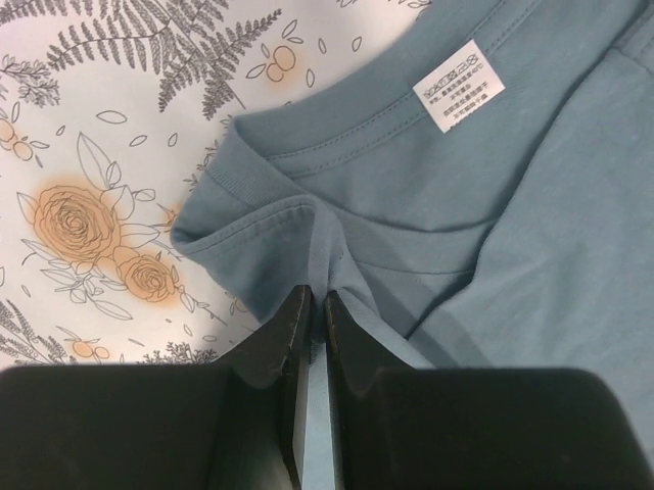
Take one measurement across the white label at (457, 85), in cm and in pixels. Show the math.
Physical span ≈ 2.0 cm
Edge pixels: (441, 64), (475, 109)
Apparent span = √((475 − 441)² + (109 − 64)²) = 56 px
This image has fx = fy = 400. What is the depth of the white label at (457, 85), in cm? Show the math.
Depth = focal length × physical span / apparent span = 400 × 2.0 / 56 = 14.3 cm
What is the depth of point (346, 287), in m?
0.169
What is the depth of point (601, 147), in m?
0.154
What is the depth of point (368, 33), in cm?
14.6
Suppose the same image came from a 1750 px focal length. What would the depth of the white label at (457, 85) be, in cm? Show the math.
Depth = focal length × physical span / apparent span = 1750 × 2.0 / 56 = 62.5 cm
